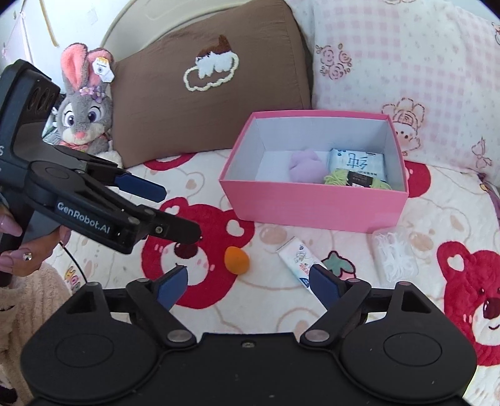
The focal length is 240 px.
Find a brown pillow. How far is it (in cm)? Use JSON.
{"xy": [212, 93], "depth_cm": 45.7}
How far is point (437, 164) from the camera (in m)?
0.367
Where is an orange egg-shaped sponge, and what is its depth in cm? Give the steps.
Position in the image: (237, 259)
Endpoints: (237, 247), (237, 275)
Size in the image = 275 - 247 = 28 px
True size ≈ 4.5 cm
Depth = focal length · true size / size in the image = 240 · 4.5 / 28 = 38.6 cm
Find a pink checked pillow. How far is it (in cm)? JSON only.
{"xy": [406, 62], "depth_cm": 27.4}
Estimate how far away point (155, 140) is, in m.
0.582
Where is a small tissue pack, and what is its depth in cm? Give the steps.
Position in the image: (297, 255)
Endpoints: (292, 273), (313, 254)
Size in the image = √((313 - 292)² + (273 - 254)²) = 28 px
True size ≈ 4.2 cm
Depth = focal length · true size / size in the image = 240 · 4.2 / 28 = 36.0 cm
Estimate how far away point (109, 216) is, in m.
0.134
